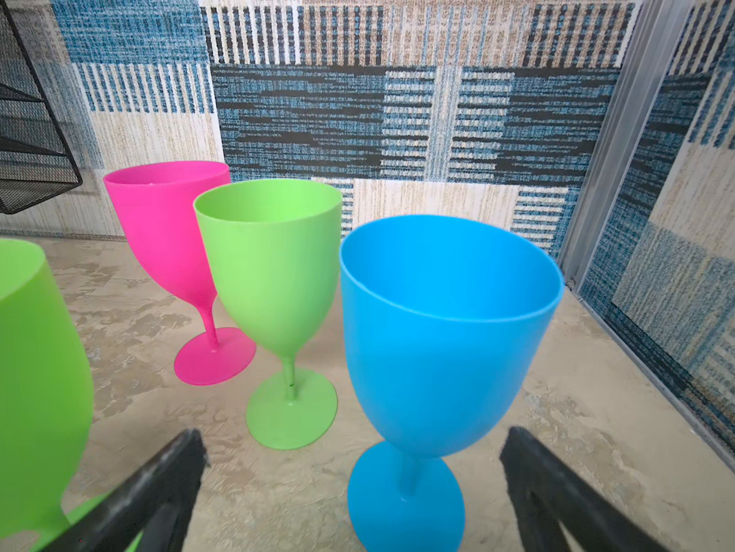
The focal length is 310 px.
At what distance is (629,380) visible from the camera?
0.996 ft

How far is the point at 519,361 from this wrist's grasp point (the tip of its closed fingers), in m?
0.060

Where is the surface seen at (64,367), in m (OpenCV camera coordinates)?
(-0.113, 0.032, 0.111)

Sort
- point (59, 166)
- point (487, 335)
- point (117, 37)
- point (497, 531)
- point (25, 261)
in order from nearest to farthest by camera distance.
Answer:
point (487, 335) < point (25, 261) < point (497, 531) < point (117, 37) < point (59, 166)

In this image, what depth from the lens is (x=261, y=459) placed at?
0.220 metres

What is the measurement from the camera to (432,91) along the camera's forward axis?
43.5 cm

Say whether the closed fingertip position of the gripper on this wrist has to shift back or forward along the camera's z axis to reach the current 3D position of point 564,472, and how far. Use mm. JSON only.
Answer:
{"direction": "back", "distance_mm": 18}

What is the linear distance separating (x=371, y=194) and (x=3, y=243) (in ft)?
1.409

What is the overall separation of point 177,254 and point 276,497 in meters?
0.168

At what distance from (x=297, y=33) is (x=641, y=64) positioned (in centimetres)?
43.3

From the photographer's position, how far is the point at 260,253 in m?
0.150

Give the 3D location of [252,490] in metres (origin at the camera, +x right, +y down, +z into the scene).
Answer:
(-0.076, 0.133, 0.203)

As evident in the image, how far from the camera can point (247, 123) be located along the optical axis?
1.526 feet

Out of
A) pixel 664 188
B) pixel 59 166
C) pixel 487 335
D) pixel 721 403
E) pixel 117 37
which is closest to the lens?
pixel 487 335

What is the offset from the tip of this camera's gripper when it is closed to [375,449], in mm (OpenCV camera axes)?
(11, 69, 135)

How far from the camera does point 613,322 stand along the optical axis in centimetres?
44.3

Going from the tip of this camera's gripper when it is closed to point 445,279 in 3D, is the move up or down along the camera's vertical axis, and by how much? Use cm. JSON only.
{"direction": "up", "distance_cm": 4.7}

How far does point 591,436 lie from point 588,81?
410 mm

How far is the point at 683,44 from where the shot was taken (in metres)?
0.358

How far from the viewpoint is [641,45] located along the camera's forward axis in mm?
387

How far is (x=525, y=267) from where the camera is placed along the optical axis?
0.437 feet

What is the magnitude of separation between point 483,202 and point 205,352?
434 millimetres

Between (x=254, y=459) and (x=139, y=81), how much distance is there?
20.62 inches

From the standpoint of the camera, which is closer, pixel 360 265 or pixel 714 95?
pixel 360 265

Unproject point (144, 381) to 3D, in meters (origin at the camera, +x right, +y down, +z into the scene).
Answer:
(-0.200, 0.089, 0.270)

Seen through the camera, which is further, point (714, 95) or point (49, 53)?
point (49, 53)
